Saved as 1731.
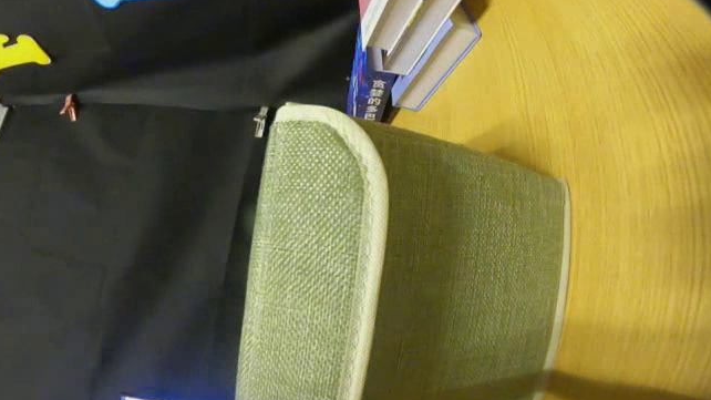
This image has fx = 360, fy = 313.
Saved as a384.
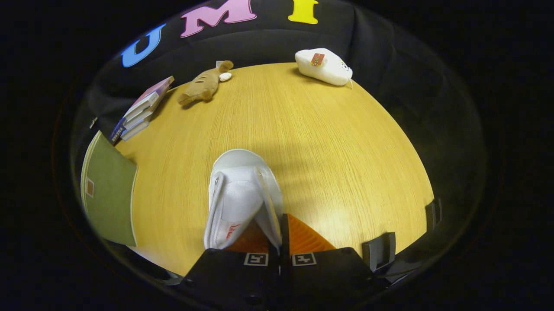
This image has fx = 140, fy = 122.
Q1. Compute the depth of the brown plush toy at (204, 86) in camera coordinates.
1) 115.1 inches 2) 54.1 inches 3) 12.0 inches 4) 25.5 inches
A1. 3)

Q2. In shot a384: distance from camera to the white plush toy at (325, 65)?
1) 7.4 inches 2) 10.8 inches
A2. 2)

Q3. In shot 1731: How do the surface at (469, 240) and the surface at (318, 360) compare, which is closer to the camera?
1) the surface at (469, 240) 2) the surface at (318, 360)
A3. 2)

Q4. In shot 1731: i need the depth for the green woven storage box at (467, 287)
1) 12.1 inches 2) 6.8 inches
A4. 2)

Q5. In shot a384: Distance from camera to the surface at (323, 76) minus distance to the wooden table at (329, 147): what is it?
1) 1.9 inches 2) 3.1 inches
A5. 2)

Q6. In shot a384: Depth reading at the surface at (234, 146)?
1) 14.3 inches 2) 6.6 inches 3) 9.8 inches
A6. 3)

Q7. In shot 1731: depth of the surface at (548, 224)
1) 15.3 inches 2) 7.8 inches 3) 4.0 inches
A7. 2)

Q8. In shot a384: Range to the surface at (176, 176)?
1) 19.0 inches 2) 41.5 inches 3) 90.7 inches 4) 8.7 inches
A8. 4)

